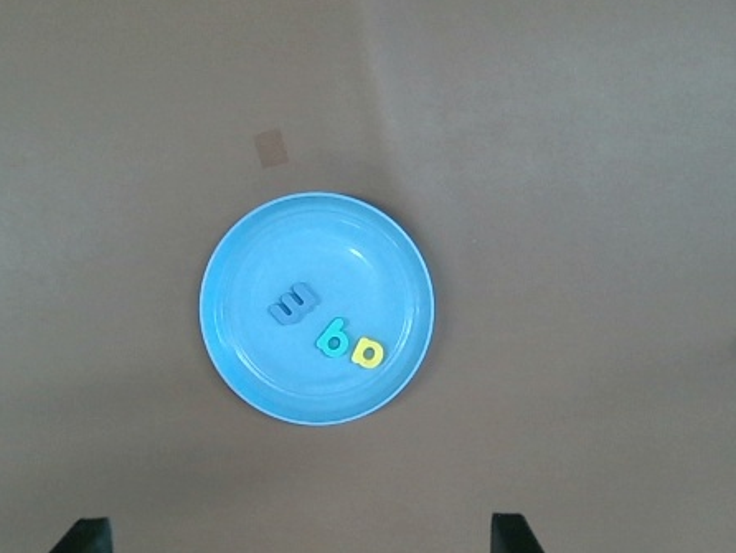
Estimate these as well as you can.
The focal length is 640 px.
(1) How far is the plate at <307, 238> from me, looking through this camera? (in cm) Number only.
Solution: 55.6
(2) How far does the camera sit from the surface at <309, 248>? (in cm) Number only.
Solution: 55.6
(3) Estimate how far the plate at <307, 238> lies from the surface at <114, 299> in the physical scene. (in cm) Number only.
Solution: 18.0
(4) Is the surface at <461, 228> less than 24 centimetres away from where the picture was taken? True or false?
Solution: False
(5) If I drew a straight line from the surface at <88, 293> to the surface at <94, 146>, how long would it be? (in cm) Number only.
Solution: 12.9
